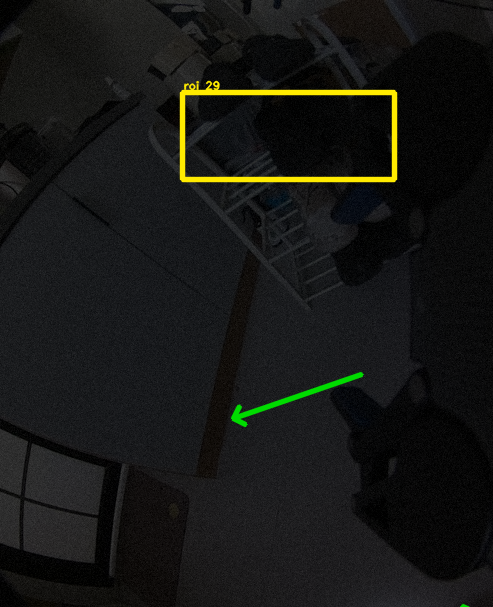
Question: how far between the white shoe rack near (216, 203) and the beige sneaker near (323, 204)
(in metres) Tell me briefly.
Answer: ~0.232 m

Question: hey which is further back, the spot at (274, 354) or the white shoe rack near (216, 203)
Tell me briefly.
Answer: The spot at (274, 354).

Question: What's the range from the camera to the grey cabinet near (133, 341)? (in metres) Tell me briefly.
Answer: Roughly 0.597 m from the viewpoint.

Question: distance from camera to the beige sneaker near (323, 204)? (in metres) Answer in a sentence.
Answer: The depth is 0.567 m.

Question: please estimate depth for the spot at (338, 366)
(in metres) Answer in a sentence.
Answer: The depth is 0.678 m.

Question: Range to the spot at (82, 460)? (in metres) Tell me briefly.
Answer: Roughly 0.787 m from the viewpoint.

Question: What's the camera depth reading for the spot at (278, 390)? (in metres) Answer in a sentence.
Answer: I'd estimate 0.748 m.

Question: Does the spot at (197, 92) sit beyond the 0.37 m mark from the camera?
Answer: Yes

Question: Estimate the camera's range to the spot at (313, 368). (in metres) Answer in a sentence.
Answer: The spot at (313, 368) sits about 0.720 m away.

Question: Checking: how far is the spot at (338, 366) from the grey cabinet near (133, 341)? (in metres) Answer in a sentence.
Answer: I'd say 0.503 m.

